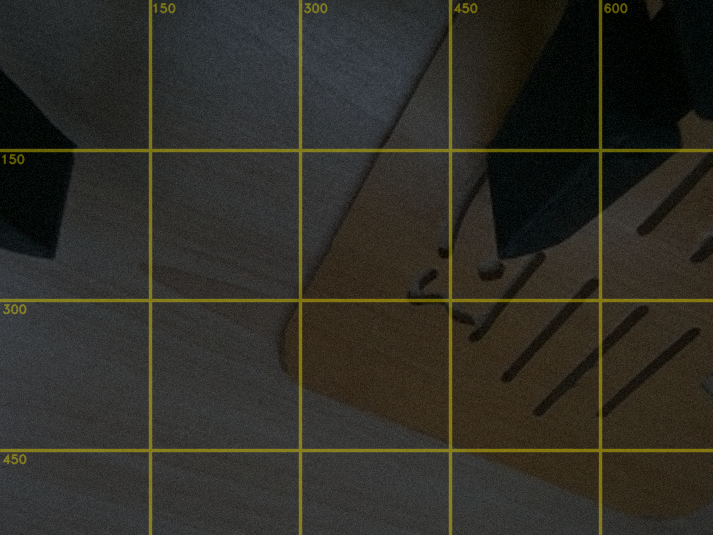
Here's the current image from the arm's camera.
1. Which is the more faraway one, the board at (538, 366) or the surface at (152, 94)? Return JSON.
{"result": "board at (538, 366)"}
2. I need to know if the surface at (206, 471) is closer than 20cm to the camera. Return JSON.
{"result": true}
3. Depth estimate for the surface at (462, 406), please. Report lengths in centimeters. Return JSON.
{"result_cm": 13.7}
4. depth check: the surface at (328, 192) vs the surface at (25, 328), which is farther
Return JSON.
{"result": "surface at (25, 328)"}
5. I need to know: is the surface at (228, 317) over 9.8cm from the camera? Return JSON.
{"result": true}
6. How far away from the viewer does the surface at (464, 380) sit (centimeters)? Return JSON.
{"result_cm": 13.2}
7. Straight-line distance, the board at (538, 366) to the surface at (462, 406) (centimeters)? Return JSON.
{"result_cm": 2.3}
